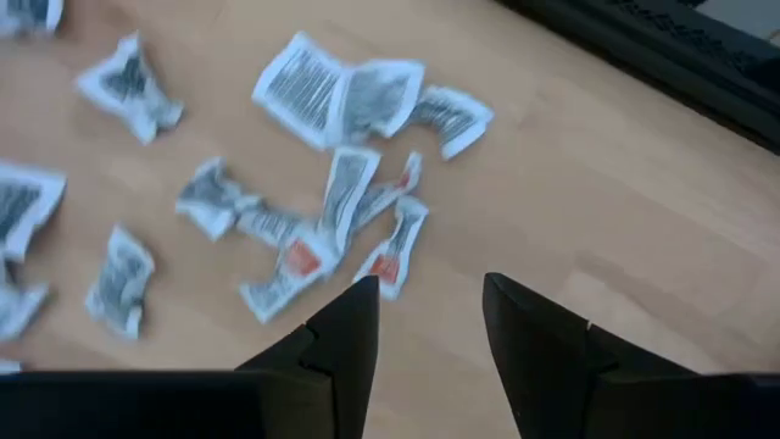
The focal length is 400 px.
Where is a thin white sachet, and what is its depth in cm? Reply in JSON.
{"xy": [117, 84], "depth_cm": 22.8}
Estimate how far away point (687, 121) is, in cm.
24.1
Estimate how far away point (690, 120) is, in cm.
24.1
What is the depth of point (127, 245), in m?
0.223
